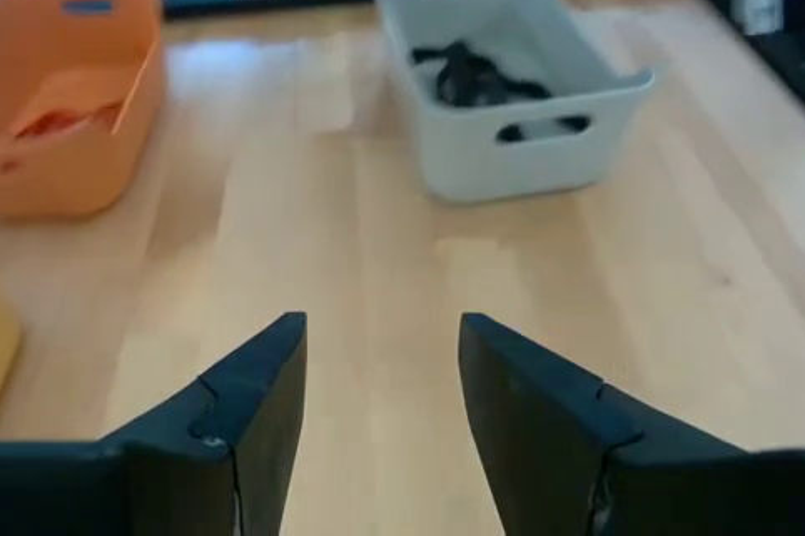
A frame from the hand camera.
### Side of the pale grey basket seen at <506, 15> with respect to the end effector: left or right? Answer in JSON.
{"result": "right"}

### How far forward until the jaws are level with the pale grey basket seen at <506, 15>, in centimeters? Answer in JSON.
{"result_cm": 38.8}

